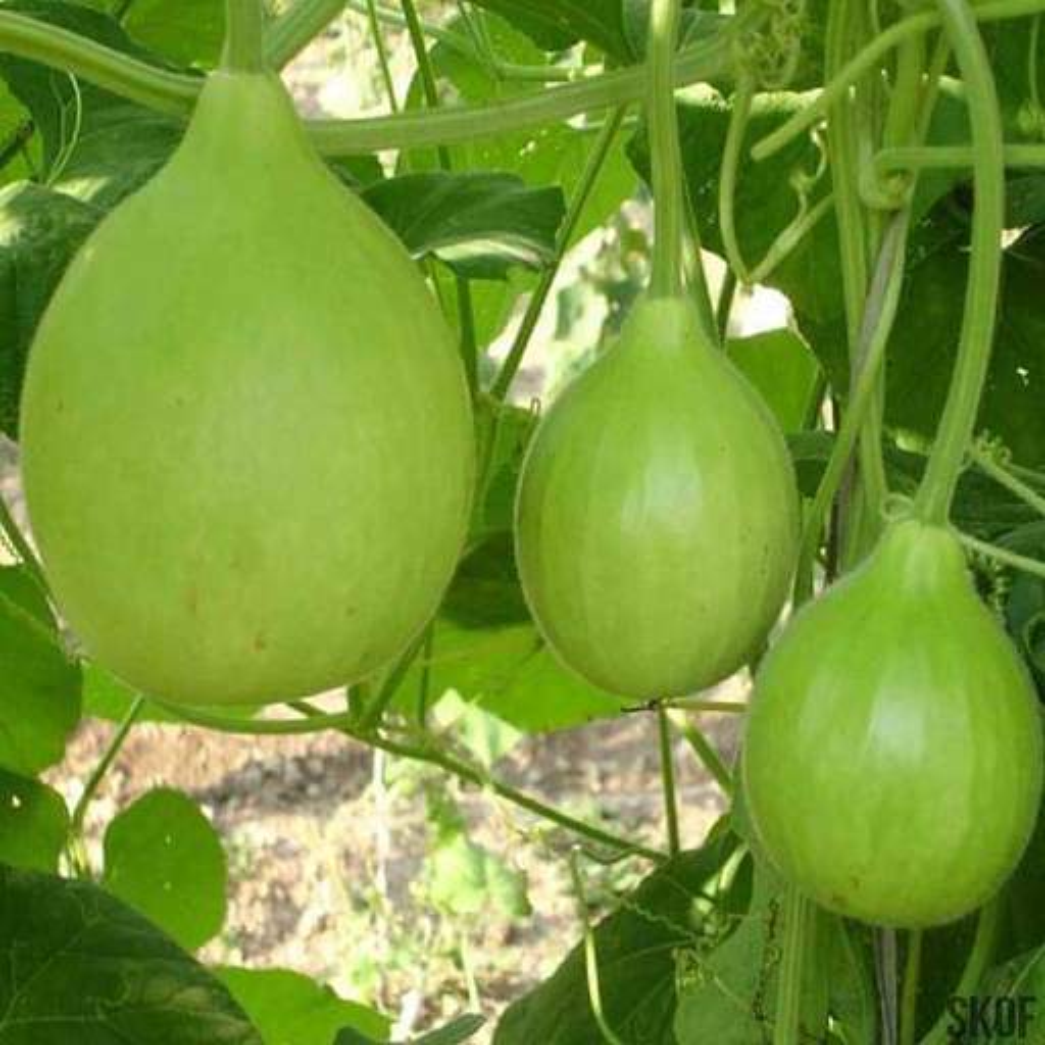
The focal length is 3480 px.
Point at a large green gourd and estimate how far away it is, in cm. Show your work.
Location: (243, 421)
Edges: (237, 72), (250, 697)
Span in pixels = √((250 − 237)² + (697 − 72)²) = 625 px
True span ≈ 20.0 cm
Distance from the camera = focal length × true span / span in pixels = 3480 × 20.0 / 625 = 111.4 cm
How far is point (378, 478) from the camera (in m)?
1.113
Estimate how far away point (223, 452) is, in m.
1.098
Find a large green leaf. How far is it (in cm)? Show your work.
Location: (472, 219)
Edges: (364, 198), (556, 233)
Span in pixels = √((556 − 364)² + (233 − 198)²) = 195 px
True span ≈ 8.3 cm
Distance from the camera = focal length × true span / span in pixels = 3480 × 8.3 / 195 = 148.1 cm
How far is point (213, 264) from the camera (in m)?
1.111
